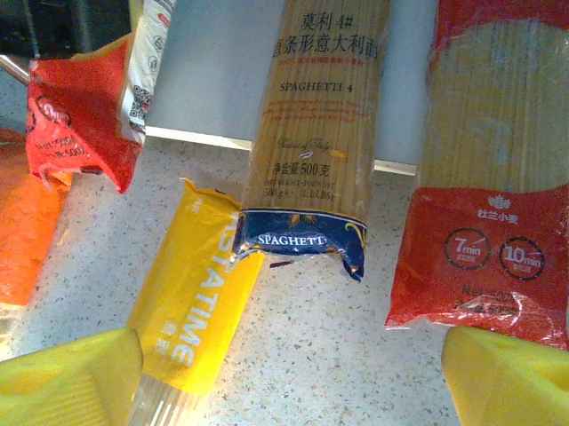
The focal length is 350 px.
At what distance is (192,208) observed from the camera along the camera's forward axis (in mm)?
276

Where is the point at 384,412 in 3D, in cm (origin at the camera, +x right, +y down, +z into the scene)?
(6.7, 13.4, 23.5)

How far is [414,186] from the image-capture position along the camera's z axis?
0.649 ft

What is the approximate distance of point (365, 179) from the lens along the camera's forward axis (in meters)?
0.198

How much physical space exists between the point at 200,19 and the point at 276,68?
111mm

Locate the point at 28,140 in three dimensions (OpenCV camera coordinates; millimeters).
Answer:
(-162, -48, 216)

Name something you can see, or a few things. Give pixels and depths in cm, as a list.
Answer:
- dark blue pack (311, 133): 20.7 cm

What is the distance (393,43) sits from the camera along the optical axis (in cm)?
24.5

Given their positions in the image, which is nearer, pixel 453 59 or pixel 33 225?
pixel 453 59

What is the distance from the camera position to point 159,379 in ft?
0.783

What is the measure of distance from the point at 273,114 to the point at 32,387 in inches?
7.22

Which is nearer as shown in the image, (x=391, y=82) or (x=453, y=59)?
(x=453, y=59)

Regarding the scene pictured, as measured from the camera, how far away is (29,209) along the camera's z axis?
0.297 metres

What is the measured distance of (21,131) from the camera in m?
0.373

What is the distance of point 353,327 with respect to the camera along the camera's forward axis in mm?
256

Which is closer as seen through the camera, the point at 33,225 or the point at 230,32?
the point at 230,32

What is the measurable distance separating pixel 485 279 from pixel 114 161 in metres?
0.225

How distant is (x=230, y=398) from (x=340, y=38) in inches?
10.32
